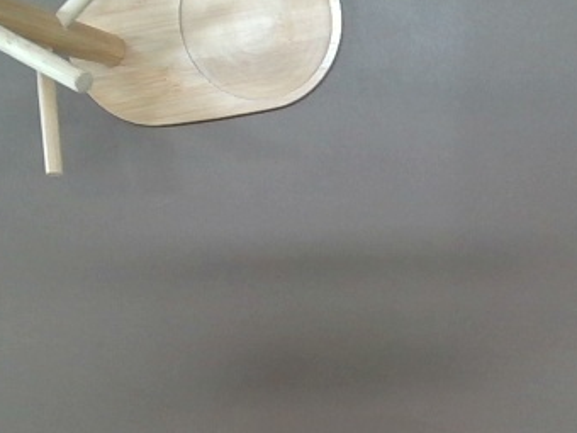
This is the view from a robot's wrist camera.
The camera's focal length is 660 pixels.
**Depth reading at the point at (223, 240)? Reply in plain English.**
Maybe 0.572 metres.

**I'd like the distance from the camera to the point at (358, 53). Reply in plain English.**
It's about 0.540 metres away.

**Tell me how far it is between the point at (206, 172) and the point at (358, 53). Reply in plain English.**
About 0.158 metres, straight-line.

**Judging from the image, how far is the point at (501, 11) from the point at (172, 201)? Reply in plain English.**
It comes to 0.309 metres.

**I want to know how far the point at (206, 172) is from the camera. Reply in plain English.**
Depth: 0.564 metres.

